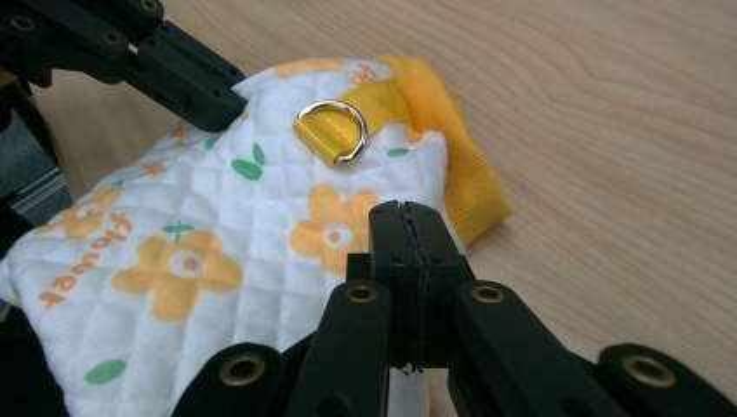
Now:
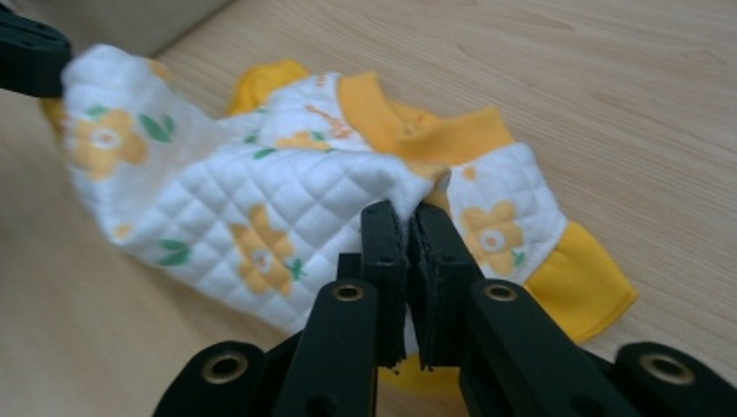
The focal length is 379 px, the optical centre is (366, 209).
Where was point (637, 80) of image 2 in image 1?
out of view
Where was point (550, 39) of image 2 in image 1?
out of view
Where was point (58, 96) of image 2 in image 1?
moved
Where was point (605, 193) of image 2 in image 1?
out of view
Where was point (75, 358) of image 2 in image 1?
hidden
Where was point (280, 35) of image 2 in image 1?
out of view
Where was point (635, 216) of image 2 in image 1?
out of view
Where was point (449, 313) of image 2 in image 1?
on the gripper
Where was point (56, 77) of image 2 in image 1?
moved
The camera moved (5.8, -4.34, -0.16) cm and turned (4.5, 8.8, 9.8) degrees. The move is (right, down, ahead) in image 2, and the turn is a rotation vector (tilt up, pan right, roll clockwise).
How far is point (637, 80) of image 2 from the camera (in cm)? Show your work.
In image 1: out of view, so can't triangulate
Depth ≈ 21.6 cm
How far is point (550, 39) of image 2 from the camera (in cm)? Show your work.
In image 1: out of view, so can't triangulate
Depth ≈ 24.6 cm
